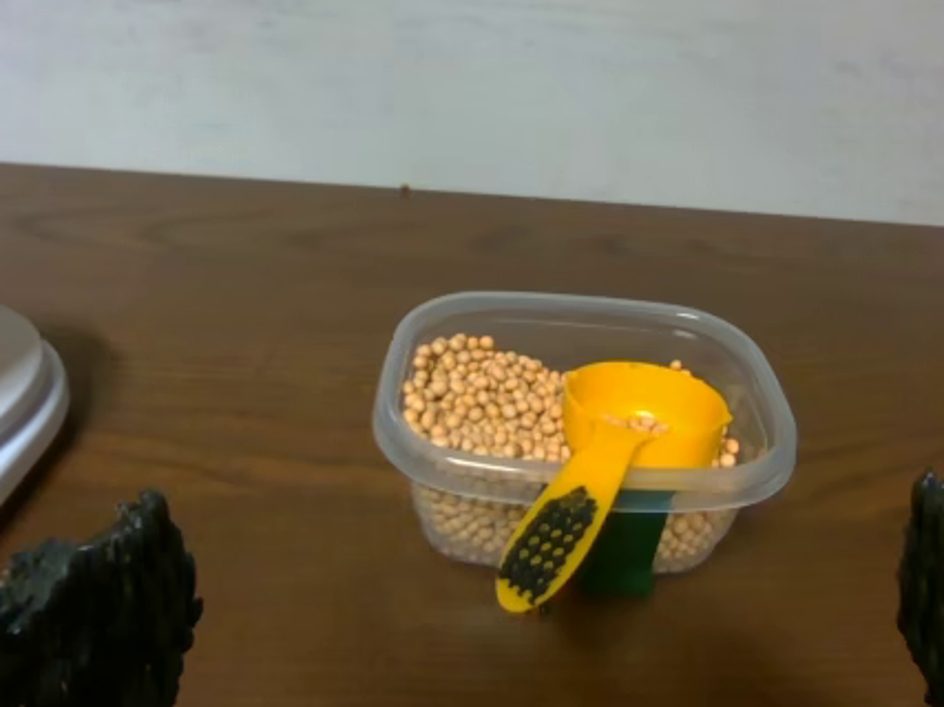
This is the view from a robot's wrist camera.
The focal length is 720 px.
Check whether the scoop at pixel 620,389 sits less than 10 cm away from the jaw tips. No
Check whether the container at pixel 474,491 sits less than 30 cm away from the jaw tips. Yes
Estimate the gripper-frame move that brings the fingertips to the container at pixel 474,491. Left 1.9 cm; down 8.2 cm; forward 11.9 cm
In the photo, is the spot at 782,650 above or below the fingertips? Below
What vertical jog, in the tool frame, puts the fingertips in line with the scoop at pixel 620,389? Down 9.0 cm
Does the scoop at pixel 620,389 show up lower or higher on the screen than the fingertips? Higher
